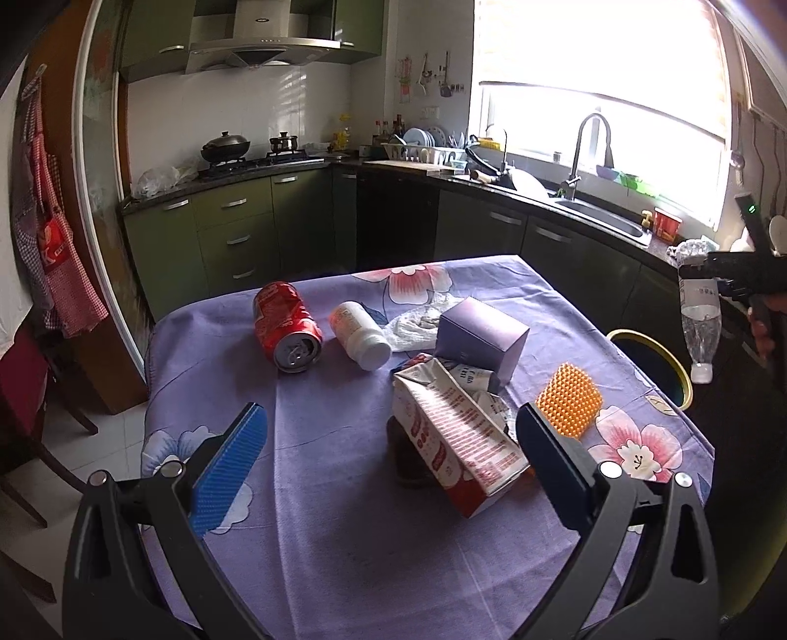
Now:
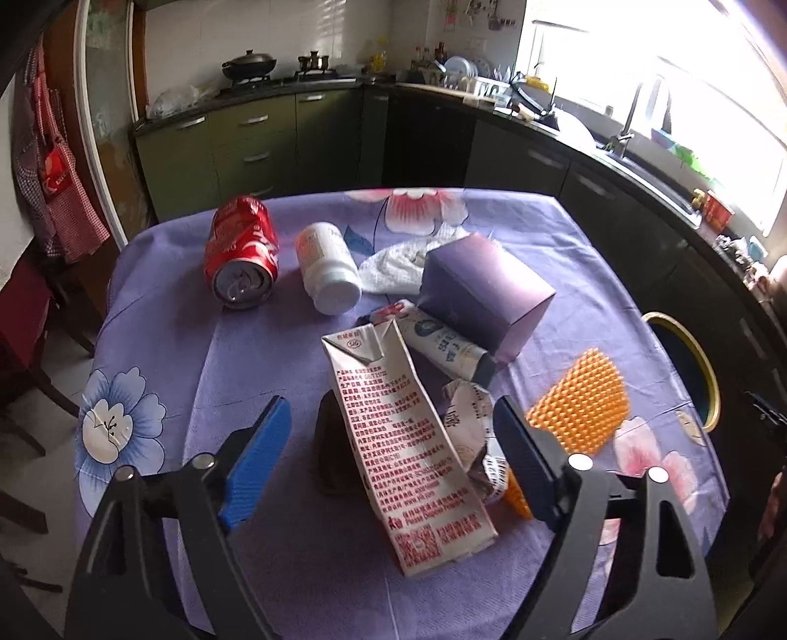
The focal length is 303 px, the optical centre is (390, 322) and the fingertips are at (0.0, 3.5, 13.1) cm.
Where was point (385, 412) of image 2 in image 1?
[446, 409]
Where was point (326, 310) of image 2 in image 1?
[368, 367]
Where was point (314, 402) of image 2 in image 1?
[377, 431]
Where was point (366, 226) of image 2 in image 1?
[375, 301]
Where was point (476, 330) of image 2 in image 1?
[482, 360]
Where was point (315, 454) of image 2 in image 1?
[391, 463]
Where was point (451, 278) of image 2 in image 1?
[459, 328]
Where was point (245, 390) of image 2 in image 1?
[317, 431]
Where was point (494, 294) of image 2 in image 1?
[490, 334]
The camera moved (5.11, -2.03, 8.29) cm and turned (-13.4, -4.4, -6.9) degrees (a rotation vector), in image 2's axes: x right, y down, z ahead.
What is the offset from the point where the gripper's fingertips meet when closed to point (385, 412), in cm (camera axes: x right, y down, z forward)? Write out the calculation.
In image 1: (446, 409)
Lens distortion: small
Corrected for the turn = (446, 409) rotated by (13.4, 4.4, 6.9) degrees = (461, 344)
Shift in x = 461 − 385 = 76 px
Pixels from centre = 461 − 390 = 71 px
Depth = (focal length × move right − pixels from centre × move ahead) / shift = (303 × 5.11 − 71 × 8.29) / 76 = (1548.33 − 588.59) / 76 = 959.74 / 76 = 12.6 cm
Right of the camera ≈ -0.2 cm
Down from the camera ≈ 3.9 cm
From the fingertips = (right, down, depth) − fingertips = (-0.2, 3.9, 12.6) − (0.0, 3.5, 13.1) = (-0.2, 0.4, -0.5) cm
Between the fingers? yes
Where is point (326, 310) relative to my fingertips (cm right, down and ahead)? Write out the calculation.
In image 1: (368, 367)
Lens distortion: small
Corrected for the turn = (368, 367) rotated by (13.4, 4.4, 6.9) degrees = (390, 294)
Shift in x = 390 − 326 = 64 px
Pixels from centre = 390 − 390 = 0 px
Depth = (focal length × move right − pixels from centre × move ahead) / shift = (303 × 5.11 − 0 × 8.29) / 64 = (1548.33 − 0) / 64 = 1548.33 / 64 = 24.2 cm
Right of the camera = (x − centre x) × depth / focal length = (326 − 390) × 24.2 / 303 = -5.1 cm
Down from the camera = (y − centre y) × depth / focal length = (310 − 322) × 24.2 / 303 = -1.0 cm
From the fingertips = (right, down, depth) − fingertips = (-5.1, -1.0, 24.2) − (0.0, 3.5, 13.1) = (-5.1, -4.5, 11.1) cm
Between the fingers? no
